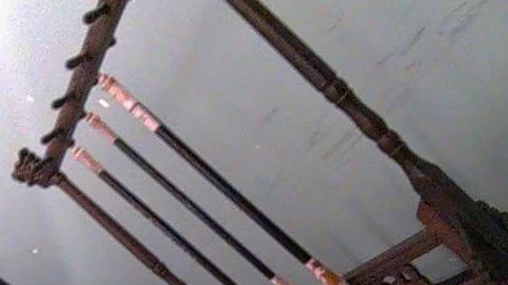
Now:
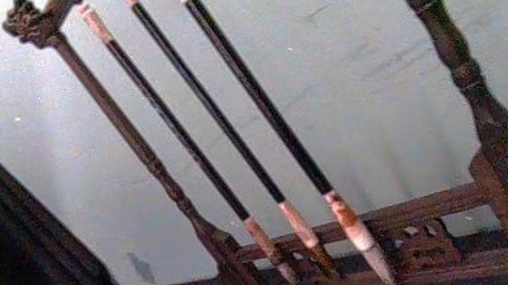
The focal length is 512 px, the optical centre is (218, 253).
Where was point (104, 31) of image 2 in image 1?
[95, 165]
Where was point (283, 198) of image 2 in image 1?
[273, 275]
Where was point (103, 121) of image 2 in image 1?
[110, 238]
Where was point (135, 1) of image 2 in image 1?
[116, 138]
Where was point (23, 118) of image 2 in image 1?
[40, 249]
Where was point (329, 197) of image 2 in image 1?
[310, 265]
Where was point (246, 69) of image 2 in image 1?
[215, 173]
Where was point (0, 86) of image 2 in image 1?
[15, 225]
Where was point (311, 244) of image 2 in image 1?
out of view
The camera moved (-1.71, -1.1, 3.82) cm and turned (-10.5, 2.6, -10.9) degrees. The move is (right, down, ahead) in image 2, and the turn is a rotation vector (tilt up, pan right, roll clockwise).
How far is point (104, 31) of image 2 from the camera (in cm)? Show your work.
Same point in image 1: (95, 165)
Lens distortion: small
With the camera's turn undone = (95, 165) rotated by (10.5, -2.6, 10.9) degrees = (92, 37)
Disparity in x = 92 - 104 = -12 px
Pixels from centre = 92 - 218 = -126 px
Depth = (focal length * move right - pixels from centre * move ahead) / disparity = (512 * (-1.71) - (-126) * 3.82) / (-12) = (-875.52 - (-481.32)) / (-12) = -394.2 / (-12) = 32.9 cm
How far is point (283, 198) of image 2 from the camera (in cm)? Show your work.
Same point in image 1: (273, 275)
Lens distortion: small
With the camera's turn undone = (273, 275) rotated by (10.5, -2.6, 10.9) degrees = (254, 189)
Disparity in x = 254 - 283 = -29 px
Pixels from centre = 254 - 218 = 36 px
Depth = (focal length * move right - pixels from centre * move ahead) / disparity = (512 * (-1.71) - 36 * 3.82) / (-29) = (-875.52 - 137.52) / (-29) = -1013.04 / (-29) = 34.9 cm
